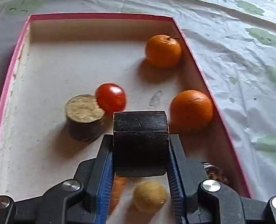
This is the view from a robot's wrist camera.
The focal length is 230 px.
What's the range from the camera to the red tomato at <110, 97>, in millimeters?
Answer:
203 millimeters
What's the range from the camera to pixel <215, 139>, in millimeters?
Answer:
204 millimeters
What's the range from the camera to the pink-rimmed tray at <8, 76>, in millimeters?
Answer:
193 millimeters
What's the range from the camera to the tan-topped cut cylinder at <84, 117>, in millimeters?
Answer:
184 millimeters
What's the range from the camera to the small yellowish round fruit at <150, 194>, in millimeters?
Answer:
158 millimeters
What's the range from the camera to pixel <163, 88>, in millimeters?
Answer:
247 millimeters
